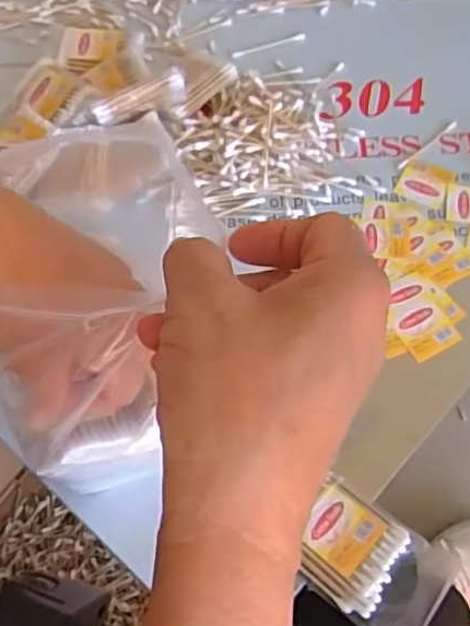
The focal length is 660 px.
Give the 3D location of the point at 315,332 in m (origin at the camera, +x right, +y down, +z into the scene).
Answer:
(0.022, 0.006, 0.183)

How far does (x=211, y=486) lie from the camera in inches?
6.56

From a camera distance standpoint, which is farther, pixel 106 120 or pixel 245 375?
pixel 106 120

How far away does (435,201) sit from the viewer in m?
0.530

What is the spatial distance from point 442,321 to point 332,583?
0.203 metres

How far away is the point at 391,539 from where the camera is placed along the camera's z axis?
1.263ft

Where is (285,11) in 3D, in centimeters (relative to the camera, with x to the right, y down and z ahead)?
(4.9, -28.9, 65.4)

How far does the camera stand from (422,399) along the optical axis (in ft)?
1.456

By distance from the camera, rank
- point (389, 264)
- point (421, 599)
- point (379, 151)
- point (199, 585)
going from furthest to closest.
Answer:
1. point (379, 151)
2. point (389, 264)
3. point (421, 599)
4. point (199, 585)

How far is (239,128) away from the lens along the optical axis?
0.532 meters

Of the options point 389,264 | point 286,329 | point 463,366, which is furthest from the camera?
point 389,264

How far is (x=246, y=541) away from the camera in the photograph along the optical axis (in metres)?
0.164

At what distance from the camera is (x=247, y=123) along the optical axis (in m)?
0.532

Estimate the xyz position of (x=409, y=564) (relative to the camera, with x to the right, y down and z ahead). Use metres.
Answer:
(0.103, 0.148, 0.382)

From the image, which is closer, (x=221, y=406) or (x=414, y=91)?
(x=221, y=406)

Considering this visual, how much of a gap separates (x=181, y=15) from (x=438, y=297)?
1.237ft

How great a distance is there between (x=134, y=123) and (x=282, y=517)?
0.418 meters

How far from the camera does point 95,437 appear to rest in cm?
34.8

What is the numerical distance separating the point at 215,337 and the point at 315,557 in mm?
252

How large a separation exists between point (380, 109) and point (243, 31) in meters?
0.159

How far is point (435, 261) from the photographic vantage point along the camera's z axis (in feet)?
1.643

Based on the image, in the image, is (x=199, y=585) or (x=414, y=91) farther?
(x=414, y=91)
